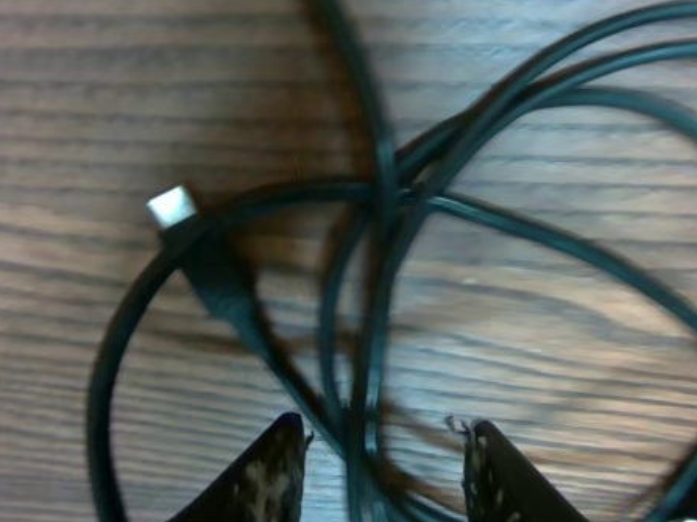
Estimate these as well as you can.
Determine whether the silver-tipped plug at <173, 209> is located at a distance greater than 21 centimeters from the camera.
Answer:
no
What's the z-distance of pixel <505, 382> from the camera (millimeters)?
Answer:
128 millimeters
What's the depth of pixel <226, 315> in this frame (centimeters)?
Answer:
11.8 centimeters
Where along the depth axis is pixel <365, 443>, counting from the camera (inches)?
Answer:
5.2 inches
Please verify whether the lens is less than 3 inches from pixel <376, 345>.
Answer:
no
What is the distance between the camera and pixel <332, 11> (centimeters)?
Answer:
10.2 centimeters
